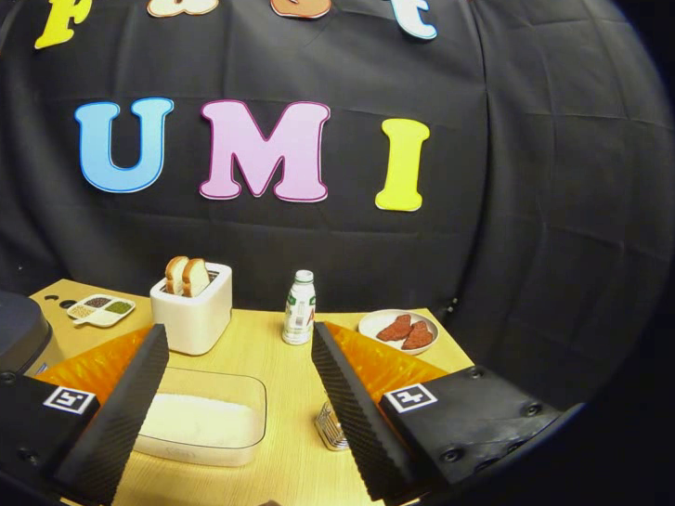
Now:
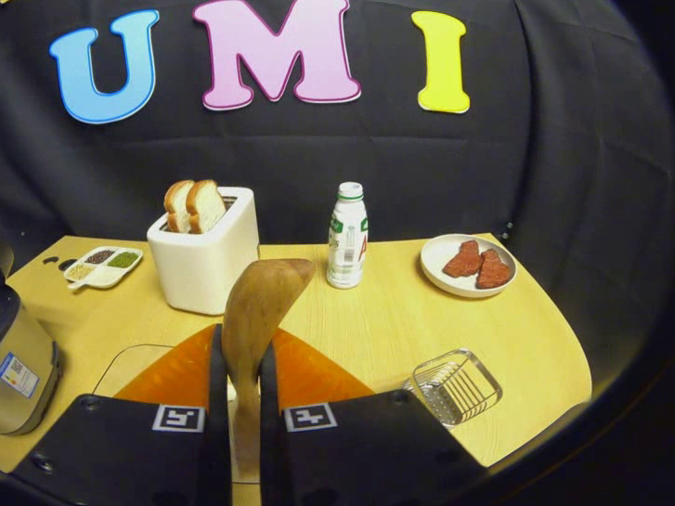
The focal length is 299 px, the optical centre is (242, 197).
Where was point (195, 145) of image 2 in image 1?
[188, 223]
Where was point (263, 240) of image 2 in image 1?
[235, 305]
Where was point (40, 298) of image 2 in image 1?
hidden
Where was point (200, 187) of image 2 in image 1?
[193, 263]
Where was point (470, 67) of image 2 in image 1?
[427, 168]
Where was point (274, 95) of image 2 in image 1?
[257, 191]
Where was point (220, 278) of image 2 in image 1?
[202, 330]
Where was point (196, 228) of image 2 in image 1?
[187, 293]
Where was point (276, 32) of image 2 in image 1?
[266, 136]
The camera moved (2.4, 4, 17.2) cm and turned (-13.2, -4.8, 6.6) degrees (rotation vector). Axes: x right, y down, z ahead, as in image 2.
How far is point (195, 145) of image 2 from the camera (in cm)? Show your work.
In image 1: (188, 223)
Lens distortion: too large to triangulate
Depth by eye: about 69.5 cm
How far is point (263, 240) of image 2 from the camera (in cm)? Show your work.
In image 1: (235, 305)
Lens distortion: too large to triangulate
Depth by eye: about 77.1 cm
